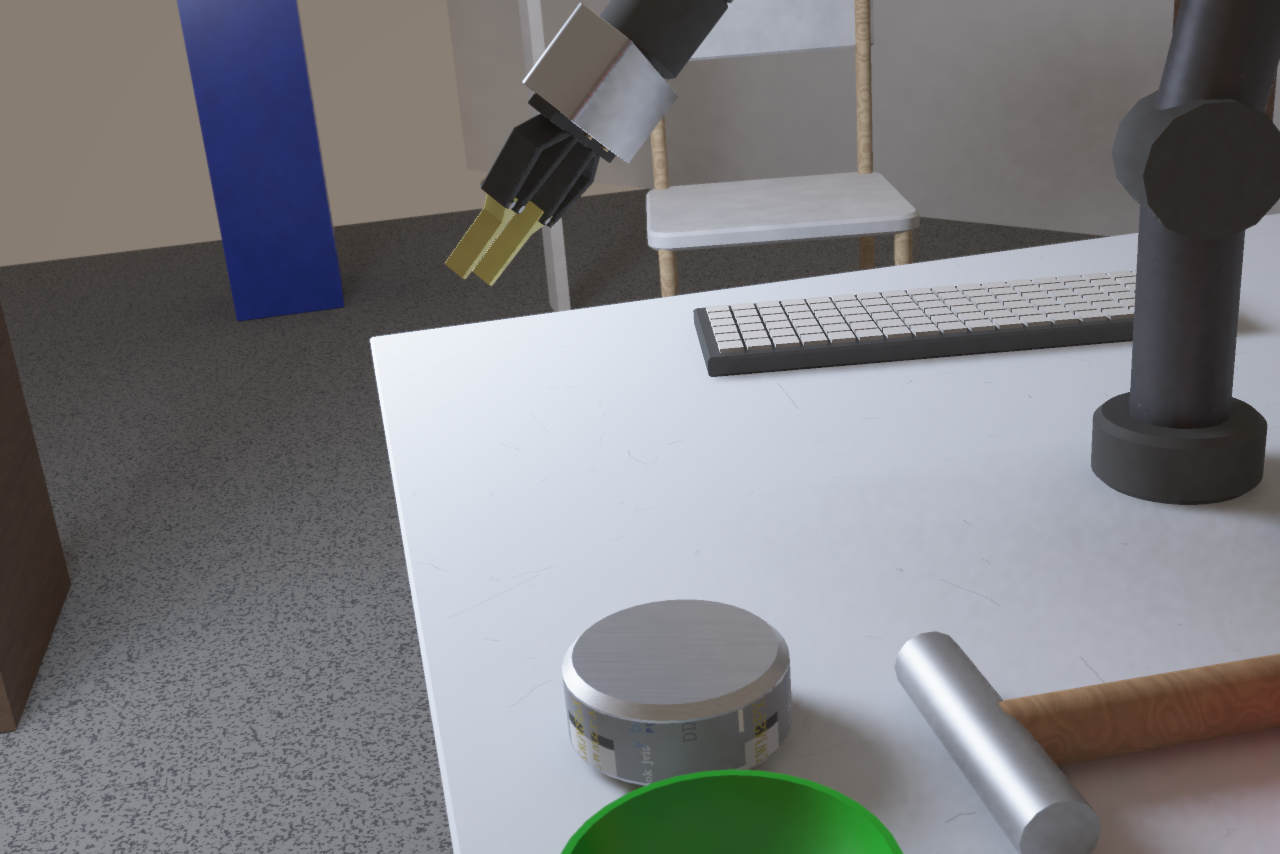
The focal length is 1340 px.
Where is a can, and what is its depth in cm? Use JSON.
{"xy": [677, 691], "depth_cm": 47.1}
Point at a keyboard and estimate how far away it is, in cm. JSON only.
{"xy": [917, 323], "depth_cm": 92.6}
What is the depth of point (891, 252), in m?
3.822
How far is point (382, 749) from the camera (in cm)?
164.4
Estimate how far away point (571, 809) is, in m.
0.469
